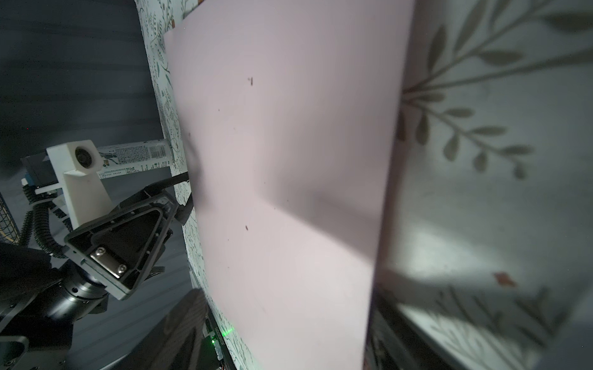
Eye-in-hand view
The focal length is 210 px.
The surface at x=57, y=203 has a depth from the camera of 8 inches.
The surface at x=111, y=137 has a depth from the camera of 19 inches.
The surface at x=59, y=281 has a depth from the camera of 8 inches.
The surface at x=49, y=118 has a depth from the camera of 16 inches.
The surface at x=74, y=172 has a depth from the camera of 7 inches.
